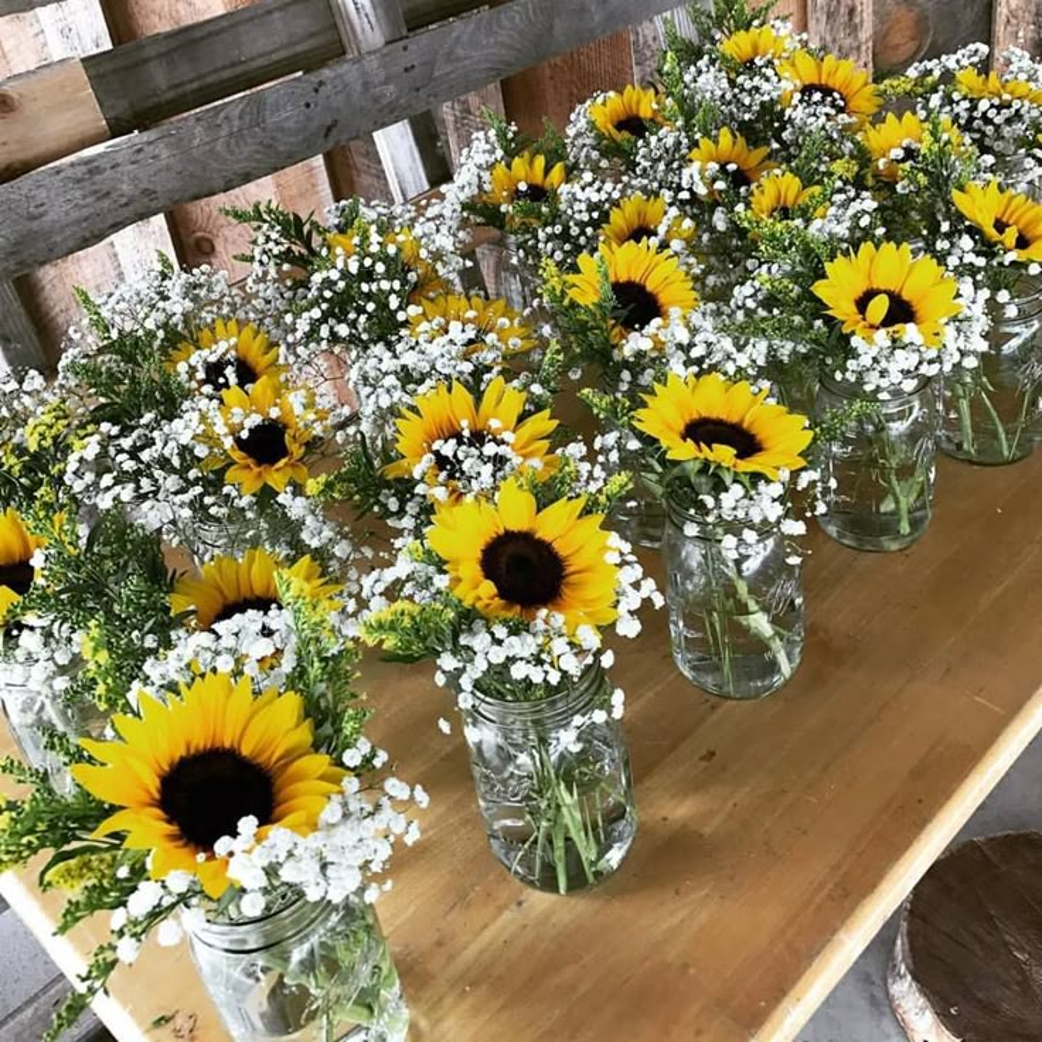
The depth of the glass jar rim at (264,926) is 80.6 centimeters.
The direct distance between the clear glass jar at (552,783) and the dark brown sunflower center at (215,796) works out to 23.1 centimeters.
How much farther the spot at (980,104) is than the flower bouquet at (525,667) from the camera: 54.8 centimeters.
The distance between the lens and the dark brown sunflower center at (215,796) is 78.6 centimeters.
Relative to the camera, the clear glass jar at (552,783) sits at a depth of 95.3 centimeters.
The estimated depth of the sunflower at (207,775) from the camera is 79.2 centimeters.
The spot at (418,626) sits 87.9 centimeters from the camera.
